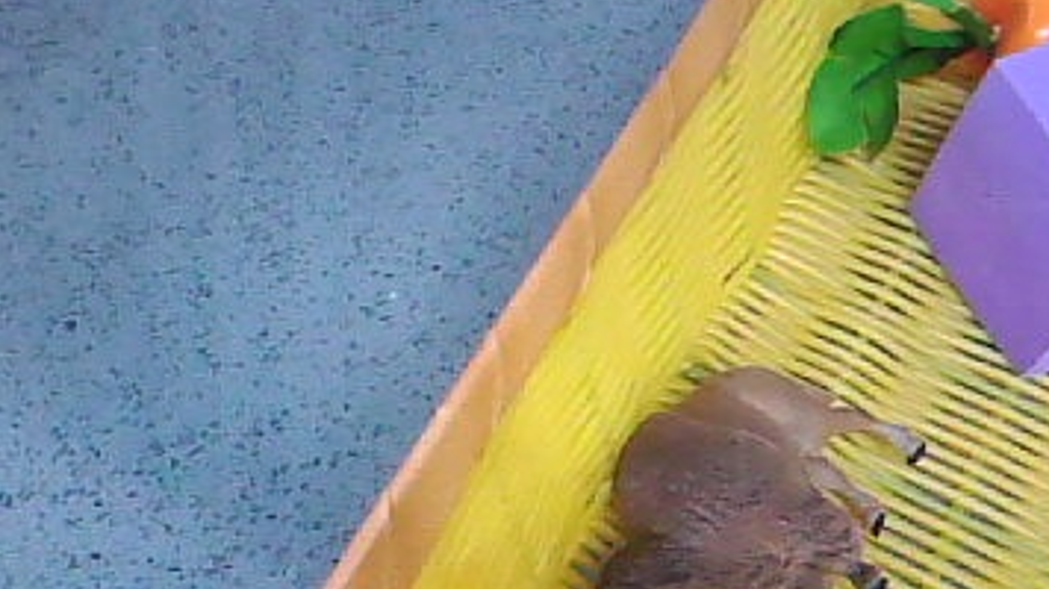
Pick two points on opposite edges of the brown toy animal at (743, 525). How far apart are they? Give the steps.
True size ~ 5.6 cm
Opposite edges: (615, 489), (867, 560)
Size in the image = sqrt((867 - 615)**2 + (560 - 489)**2) = 262 px
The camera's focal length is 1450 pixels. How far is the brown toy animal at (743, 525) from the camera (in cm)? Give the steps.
Depth = focal length * true size / size in the image = 1450 * 5.6 / 262 = 31.0 cm
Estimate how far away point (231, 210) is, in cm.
39.2
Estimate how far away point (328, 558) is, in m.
0.344
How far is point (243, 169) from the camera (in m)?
0.399
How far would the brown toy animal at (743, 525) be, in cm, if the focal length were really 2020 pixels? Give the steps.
Depth = focal length * true size / size in the image = 2020 * 5.6 / 262 = 43.2 cm
